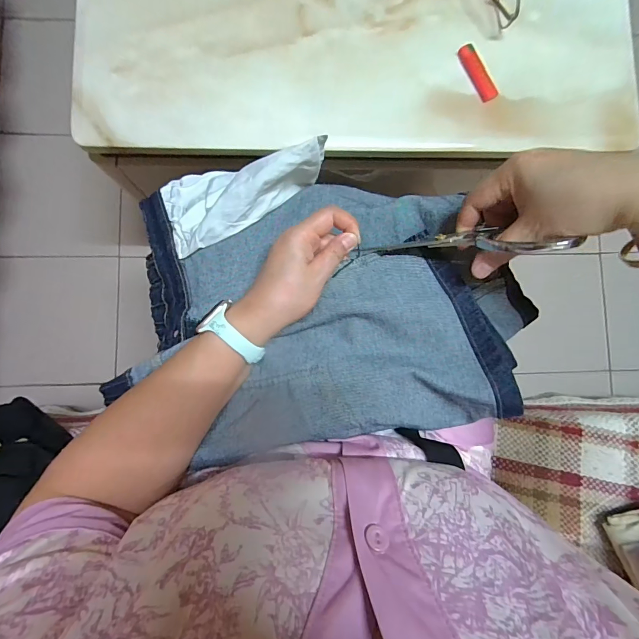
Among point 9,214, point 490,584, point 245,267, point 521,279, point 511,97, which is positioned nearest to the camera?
point 490,584

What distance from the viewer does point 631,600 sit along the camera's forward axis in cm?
20.4

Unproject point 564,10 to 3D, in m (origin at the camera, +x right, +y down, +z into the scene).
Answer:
(0.336, -0.423, 0.494)

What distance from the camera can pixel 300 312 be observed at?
332 mm

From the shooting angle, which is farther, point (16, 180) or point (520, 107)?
point (16, 180)

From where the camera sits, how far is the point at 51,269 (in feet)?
2.75

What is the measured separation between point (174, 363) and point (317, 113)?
1.159 ft

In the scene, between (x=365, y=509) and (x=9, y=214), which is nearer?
(x=365, y=509)

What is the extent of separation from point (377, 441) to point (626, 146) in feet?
1.68

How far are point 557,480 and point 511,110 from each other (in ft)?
1.72

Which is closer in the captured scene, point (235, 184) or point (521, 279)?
point (235, 184)

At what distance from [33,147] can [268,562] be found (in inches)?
43.12

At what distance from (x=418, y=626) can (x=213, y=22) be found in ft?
2.13

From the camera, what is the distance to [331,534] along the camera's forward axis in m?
0.23

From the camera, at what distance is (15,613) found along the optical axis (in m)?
0.20

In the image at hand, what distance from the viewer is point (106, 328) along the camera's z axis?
0.86 m

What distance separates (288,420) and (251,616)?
151 millimetres

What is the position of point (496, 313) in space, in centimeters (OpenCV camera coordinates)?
(18.7, -0.7, 38.3)

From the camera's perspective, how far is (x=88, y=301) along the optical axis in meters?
0.85

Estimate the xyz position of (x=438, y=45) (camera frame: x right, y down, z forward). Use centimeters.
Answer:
(15.7, -36.2, 47.6)

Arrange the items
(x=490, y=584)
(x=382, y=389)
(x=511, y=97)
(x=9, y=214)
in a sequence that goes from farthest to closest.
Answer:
(x=9, y=214), (x=511, y=97), (x=382, y=389), (x=490, y=584)

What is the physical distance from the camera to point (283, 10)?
0.47m

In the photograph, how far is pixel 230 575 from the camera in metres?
0.20
